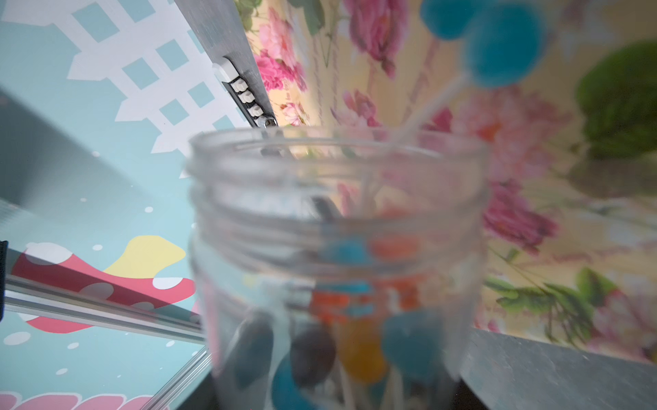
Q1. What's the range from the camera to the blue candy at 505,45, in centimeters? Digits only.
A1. 5.4

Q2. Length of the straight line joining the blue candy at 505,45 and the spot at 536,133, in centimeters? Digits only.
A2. 2.3

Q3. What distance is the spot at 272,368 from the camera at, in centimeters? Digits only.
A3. 6.0

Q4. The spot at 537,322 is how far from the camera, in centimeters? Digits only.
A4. 11.1

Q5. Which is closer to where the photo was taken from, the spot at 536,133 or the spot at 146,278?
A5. spot at 536,133

